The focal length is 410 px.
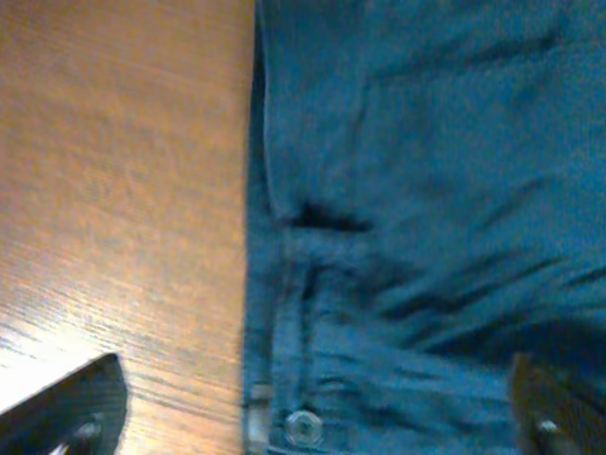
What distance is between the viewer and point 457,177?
0.629 ft

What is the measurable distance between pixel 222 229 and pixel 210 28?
9.3 cm

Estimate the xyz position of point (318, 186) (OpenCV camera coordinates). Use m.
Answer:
(0.008, -0.020, 0.196)

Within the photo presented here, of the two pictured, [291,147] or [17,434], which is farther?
[291,147]

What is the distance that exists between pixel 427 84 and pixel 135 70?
0.135 metres

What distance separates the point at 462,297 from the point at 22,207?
222 millimetres

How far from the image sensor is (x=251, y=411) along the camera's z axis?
21.5 centimetres

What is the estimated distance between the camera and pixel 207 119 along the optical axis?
0.643 ft

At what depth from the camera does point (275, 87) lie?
0.189 m

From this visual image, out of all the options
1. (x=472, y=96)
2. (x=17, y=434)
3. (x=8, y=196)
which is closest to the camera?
(x=17, y=434)

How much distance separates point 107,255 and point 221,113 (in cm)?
9.1

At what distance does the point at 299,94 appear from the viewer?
18.8 cm

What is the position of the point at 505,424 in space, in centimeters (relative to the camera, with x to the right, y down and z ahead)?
(10.3, 10.0, 20.2)

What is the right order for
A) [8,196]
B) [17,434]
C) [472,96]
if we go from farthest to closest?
[8,196] → [472,96] → [17,434]

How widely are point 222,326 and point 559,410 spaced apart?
0.165 meters

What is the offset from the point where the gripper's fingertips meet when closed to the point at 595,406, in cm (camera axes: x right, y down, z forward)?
(4.5, -0.4, -3.0)

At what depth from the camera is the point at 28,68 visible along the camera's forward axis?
0.196 m

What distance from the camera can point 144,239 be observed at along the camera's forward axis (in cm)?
20.6

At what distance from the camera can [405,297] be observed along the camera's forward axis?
0.202 meters

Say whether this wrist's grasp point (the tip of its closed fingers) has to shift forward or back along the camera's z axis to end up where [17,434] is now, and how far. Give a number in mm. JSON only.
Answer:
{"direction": "back", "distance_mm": 31}

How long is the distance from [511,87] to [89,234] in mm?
214

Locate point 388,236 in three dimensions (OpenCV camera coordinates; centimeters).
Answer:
(4.2, 0.5, 19.9)

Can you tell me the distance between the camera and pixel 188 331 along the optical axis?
0.212m

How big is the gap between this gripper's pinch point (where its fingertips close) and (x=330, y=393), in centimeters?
12.7

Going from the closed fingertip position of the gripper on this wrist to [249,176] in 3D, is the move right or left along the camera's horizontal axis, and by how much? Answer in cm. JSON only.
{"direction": "left", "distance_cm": 2.9}

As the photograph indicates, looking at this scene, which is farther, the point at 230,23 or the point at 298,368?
the point at 298,368
